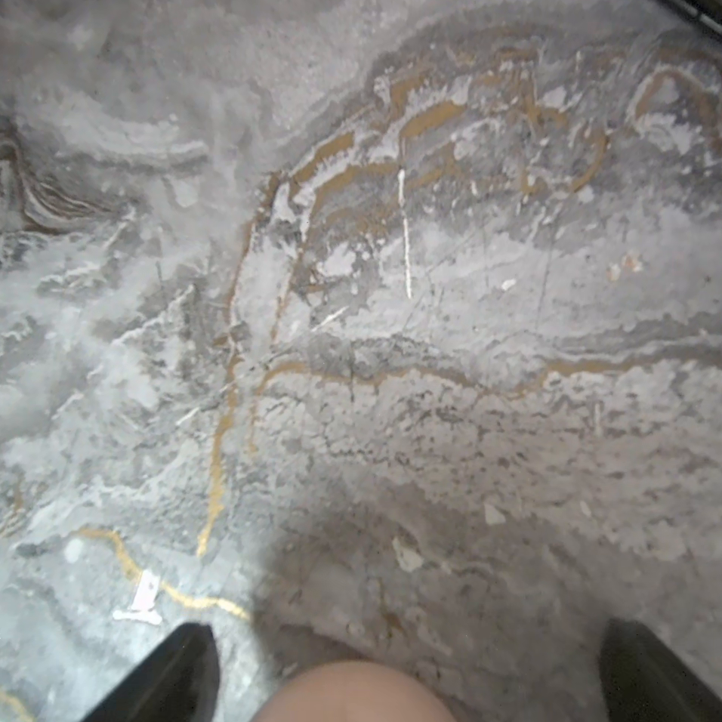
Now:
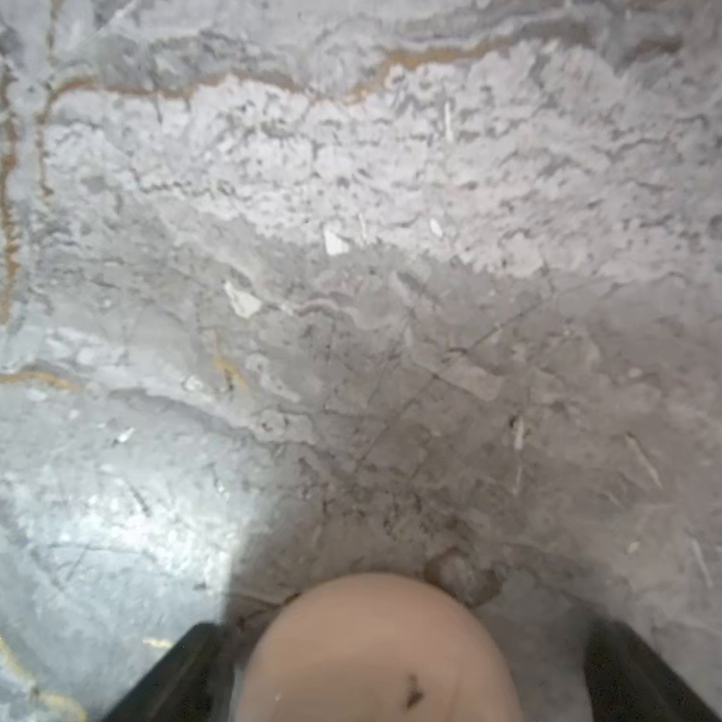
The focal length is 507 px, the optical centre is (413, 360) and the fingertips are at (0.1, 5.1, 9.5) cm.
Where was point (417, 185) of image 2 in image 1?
[569, 470]
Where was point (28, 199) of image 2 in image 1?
[237, 453]
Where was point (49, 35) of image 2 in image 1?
[273, 330]
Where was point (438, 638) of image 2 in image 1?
out of view
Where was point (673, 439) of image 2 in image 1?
out of view
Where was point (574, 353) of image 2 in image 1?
[719, 639]
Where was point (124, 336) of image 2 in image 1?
[300, 577]
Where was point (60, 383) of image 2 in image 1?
[239, 613]
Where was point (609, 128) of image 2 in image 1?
out of view
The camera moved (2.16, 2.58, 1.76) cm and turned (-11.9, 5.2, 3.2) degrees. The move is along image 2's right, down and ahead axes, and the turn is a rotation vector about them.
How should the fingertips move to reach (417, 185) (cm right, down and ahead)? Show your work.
Match in image 1: (569, 470)
Lens distortion: small, but non-square pixels can throw off triangulation
Depth ≈ 8.8 cm
Right of the camera ≈ 0.1 cm
Down from the camera ≈ -2.8 cm
From the fingertips = (right, down, depth) - fingertips = (0.1, -2.8, 8.8) - (0.1, 5.1, 9.5) = (0.0, -7.9, -0.7) cm
Between the fingers? no
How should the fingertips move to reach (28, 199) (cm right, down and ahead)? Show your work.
Match in image 1: (237, 453)
Lens distortion: small
With the camera's turn undone = (237, 453) rotated by (11.9, -5.2, -3.2) degrees = (190, 359)
Shift in x = 190 - 28 = 162 px
Pixels from centre = 190 - 413 = -223 px
Depth = (focal length · move right - pixels from centre · move ahead) / shift = (507 · 2.16 - (-223) · 1.76) / 162 = (1095.12 - (-392.48)) / 162 = 1487.6 / 162 = 9.2 cm
Right of the camera ≈ -7.0 cm
Down from the camera ≈ -2.7 cm
From the fingertips = (right, down, depth) - fingertips = (-7.0, -2.7, 9.2) - (0.1, 5.1, 9.5) = (-7.1, -7.8, -0.3) cm
Between the fingers? no
